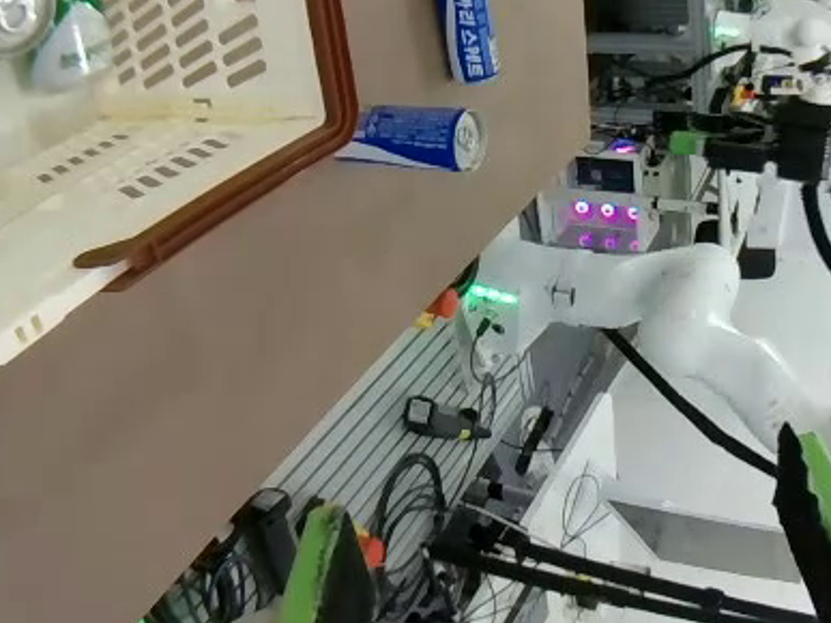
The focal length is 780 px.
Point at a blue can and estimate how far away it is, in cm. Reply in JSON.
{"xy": [411, 138], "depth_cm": 62.0}
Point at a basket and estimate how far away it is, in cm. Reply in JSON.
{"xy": [1, 203], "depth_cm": 33.5}
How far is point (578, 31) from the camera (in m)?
1.117
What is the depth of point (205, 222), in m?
0.290
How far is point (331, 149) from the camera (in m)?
0.356
